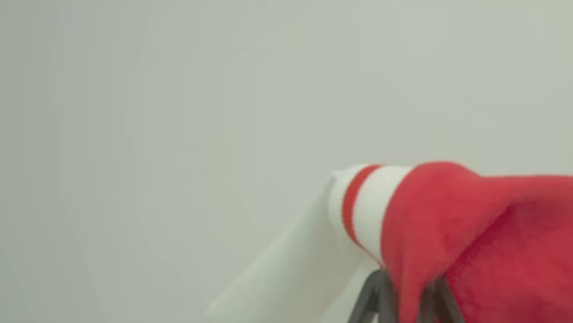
* **the spot at pixel (305, 156) distance from viewpoint:** 523 mm
* **measured distance the spot at pixel (532, 123) to the spot at pixel (460, 99):** 145 mm
* **range to the spot at pixel (189, 28):** 468 mm
* **depth reading for the spot at pixel (154, 283):** 480 mm
* **camera depth of the spot at pixel (532, 123):** 635 mm
* **the spot at pixel (460, 99) camera depth:** 586 mm
